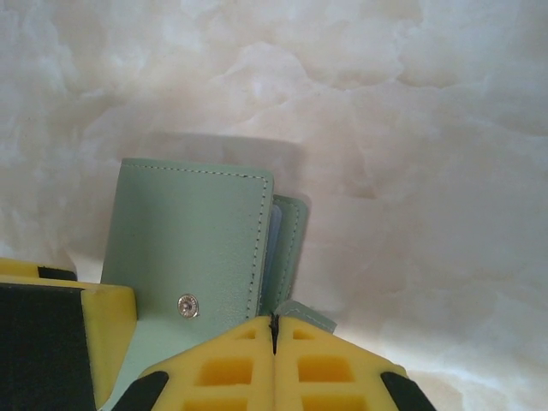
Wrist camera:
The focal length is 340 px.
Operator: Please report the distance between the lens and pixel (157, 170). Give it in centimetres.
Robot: 13.0
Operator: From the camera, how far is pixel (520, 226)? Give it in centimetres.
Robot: 11.0
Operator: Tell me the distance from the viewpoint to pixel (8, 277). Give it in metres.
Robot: 0.097
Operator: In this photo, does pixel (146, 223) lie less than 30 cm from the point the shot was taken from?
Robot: Yes.
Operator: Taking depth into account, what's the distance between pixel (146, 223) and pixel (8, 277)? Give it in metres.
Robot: 0.046
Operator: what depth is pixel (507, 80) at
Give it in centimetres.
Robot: 11.3
